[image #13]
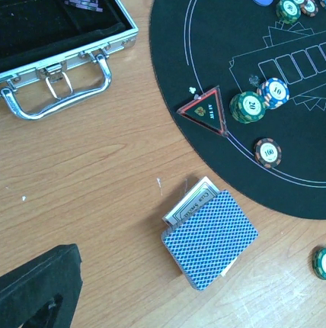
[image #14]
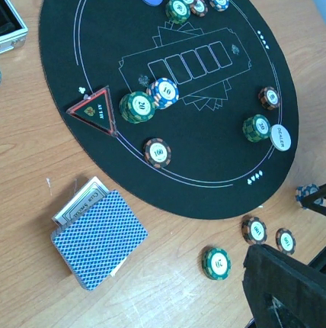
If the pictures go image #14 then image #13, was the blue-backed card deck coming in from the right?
No.
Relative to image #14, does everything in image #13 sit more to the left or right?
Right.
